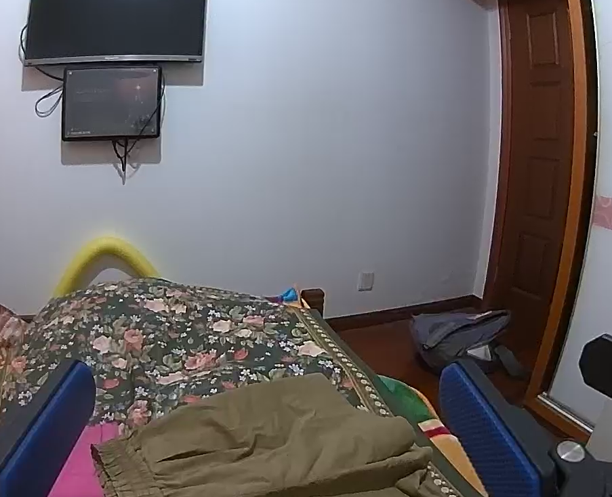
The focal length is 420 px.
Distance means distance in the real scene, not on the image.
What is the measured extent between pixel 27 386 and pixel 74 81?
1193 mm

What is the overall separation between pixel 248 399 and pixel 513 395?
53.74 inches

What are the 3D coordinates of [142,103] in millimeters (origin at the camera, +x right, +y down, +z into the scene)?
(-619, -561, 1442)

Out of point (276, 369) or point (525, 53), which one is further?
point (525, 53)

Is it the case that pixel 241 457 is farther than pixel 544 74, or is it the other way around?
pixel 544 74

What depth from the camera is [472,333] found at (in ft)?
5.38

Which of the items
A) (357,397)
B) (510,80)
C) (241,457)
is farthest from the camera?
(510,80)

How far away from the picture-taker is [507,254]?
7.424 feet

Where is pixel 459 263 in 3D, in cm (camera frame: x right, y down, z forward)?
(94.4, 9.0, 244.3)

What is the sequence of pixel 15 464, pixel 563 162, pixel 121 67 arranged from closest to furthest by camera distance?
pixel 15 464 → pixel 121 67 → pixel 563 162

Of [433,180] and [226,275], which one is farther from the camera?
[433,180]

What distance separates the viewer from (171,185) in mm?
1641

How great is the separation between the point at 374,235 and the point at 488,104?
1.13 metres

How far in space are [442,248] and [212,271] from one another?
1337mm

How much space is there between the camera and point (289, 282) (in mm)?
1982

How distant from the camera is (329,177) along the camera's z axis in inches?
76.25

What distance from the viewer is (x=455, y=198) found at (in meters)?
2.30

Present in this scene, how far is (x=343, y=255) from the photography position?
6.805 feet

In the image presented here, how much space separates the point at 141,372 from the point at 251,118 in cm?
130.1

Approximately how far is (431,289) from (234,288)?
1.20 meters

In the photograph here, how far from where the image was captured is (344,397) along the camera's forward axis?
0.63 meters

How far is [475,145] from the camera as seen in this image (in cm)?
229.0

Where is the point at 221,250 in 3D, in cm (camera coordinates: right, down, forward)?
(-36.7, 1.0, 180.2)
